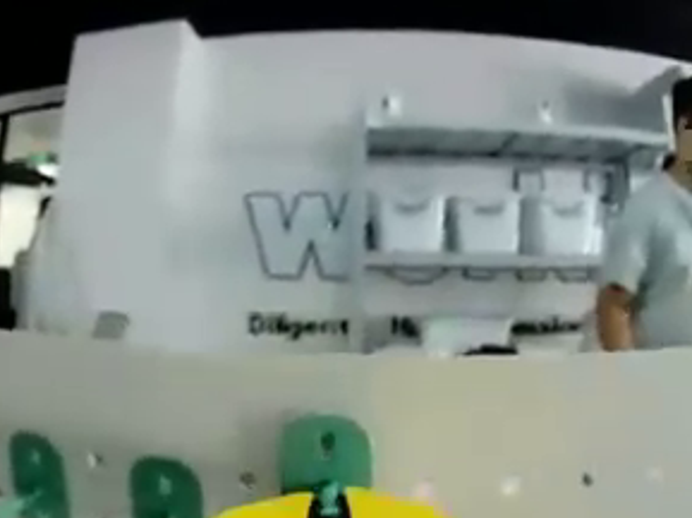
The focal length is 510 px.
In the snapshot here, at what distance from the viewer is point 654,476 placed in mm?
131

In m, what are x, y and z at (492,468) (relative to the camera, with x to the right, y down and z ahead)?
(0.043, 0.061, 0.135)

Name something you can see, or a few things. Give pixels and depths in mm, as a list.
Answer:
- green hook [324, 454]: 131 mm
- upright pegboard [628, 502]: 132 mm

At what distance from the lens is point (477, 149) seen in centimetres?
234.8

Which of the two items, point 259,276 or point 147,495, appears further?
point 259,276

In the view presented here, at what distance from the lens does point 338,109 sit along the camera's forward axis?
269.2cm

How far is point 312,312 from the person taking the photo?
2.652 meters

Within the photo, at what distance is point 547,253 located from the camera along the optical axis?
1.996 meters

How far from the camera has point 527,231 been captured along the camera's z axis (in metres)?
2.040

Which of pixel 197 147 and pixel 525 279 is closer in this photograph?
pixel 525 279

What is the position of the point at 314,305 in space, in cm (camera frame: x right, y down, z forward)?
(-16.2, 24.5, 265.3)

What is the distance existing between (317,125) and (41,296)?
1726 millimetres

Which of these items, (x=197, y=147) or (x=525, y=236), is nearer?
(x=525, y=236)

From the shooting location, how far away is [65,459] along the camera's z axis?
0.143m

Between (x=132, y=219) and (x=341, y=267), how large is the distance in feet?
3.671

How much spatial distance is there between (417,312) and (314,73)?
56.13 inches

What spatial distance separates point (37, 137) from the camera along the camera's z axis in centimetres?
326.1

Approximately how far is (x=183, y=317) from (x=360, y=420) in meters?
2.614
